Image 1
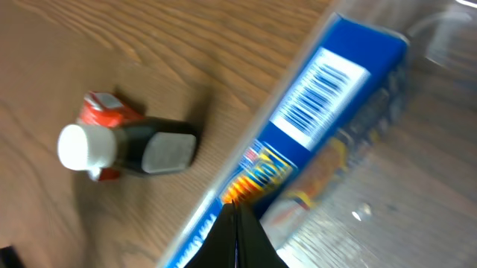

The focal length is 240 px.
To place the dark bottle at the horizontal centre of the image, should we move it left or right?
right

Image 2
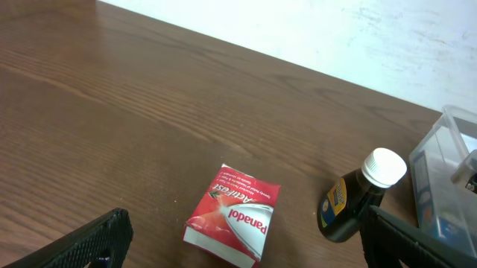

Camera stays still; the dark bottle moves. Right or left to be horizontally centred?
left

